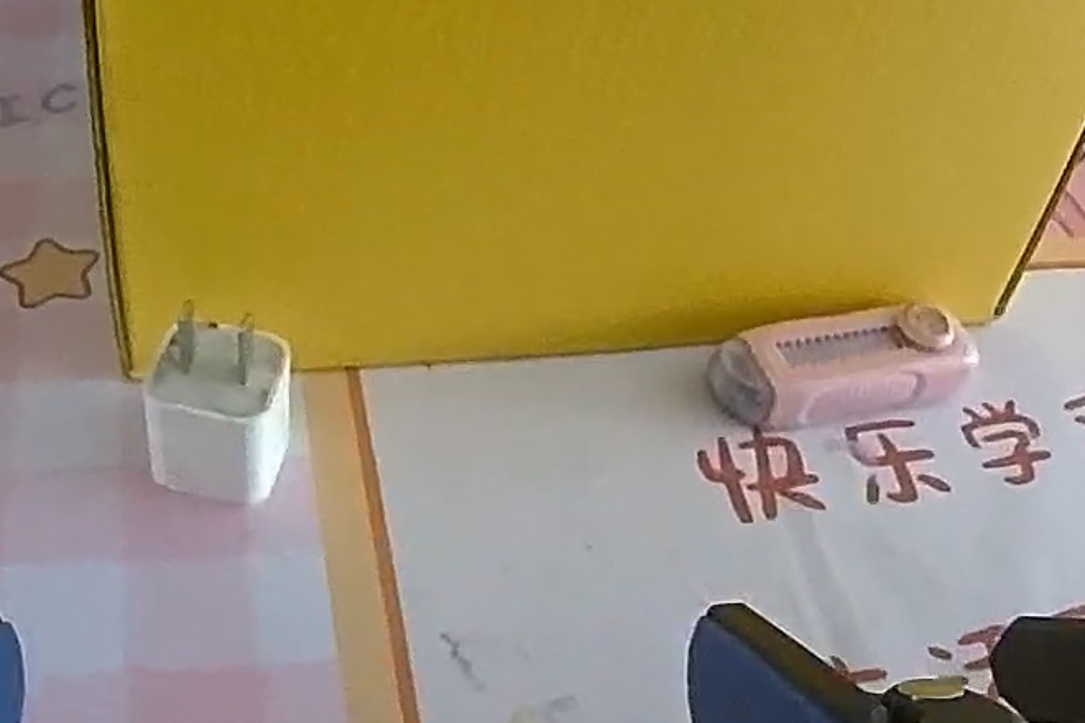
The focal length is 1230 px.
Question: Which of the white charger plug or the yellow cardboard box @ (571, 135) would be the wrong answer to 'which is smaller in real life?'
Answer: the yellow cardboard box

Question: Does a leftward nudge carry the white charger plug away from the centre or toward the centre of the image?
Answer: away from the centre

Question: Would you need to subtract from the white charger plug's x-coordinate to reach the centre's x?
Answer: no

